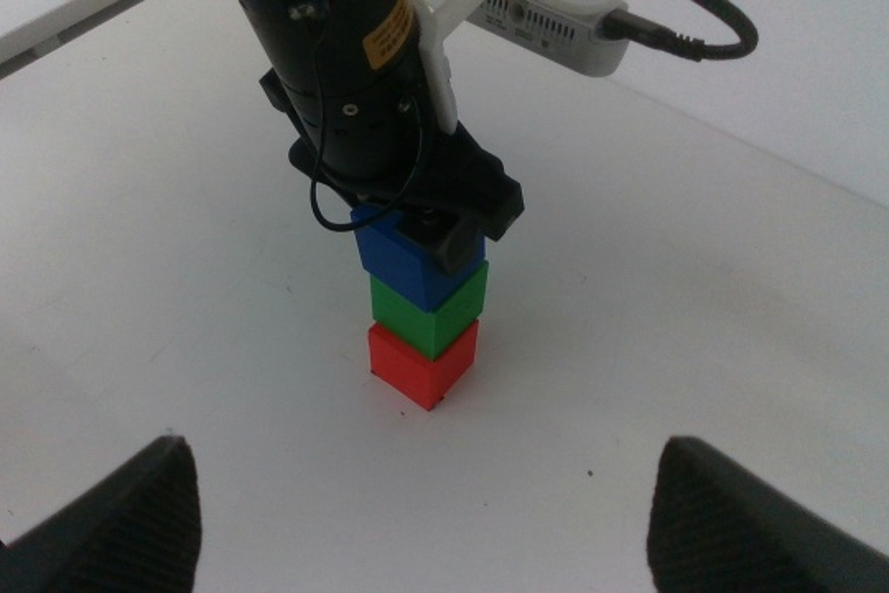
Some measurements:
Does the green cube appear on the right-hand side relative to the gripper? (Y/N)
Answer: Y.
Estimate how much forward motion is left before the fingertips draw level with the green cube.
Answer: Approx. 284 mm.
